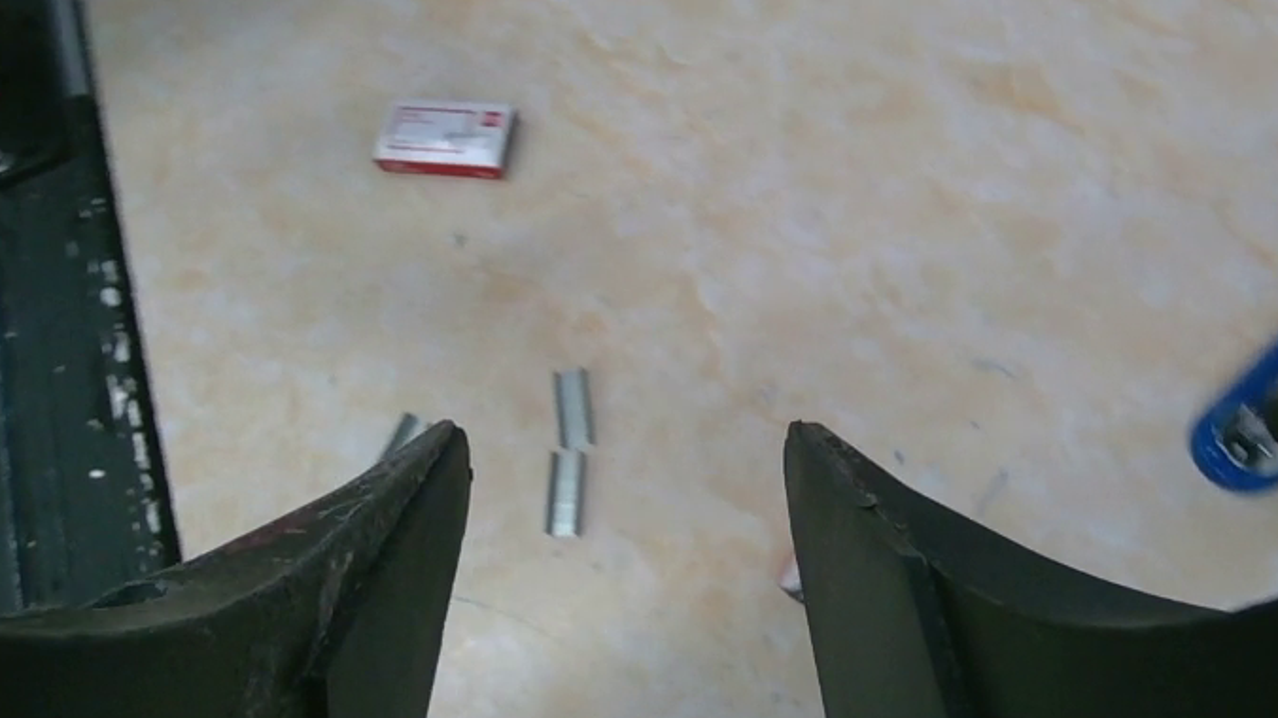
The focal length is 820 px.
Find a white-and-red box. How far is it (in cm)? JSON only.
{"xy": [443, 138], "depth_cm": 42.1}
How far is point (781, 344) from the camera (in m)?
0.370
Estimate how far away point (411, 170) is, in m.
0.427
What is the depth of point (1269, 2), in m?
0.414
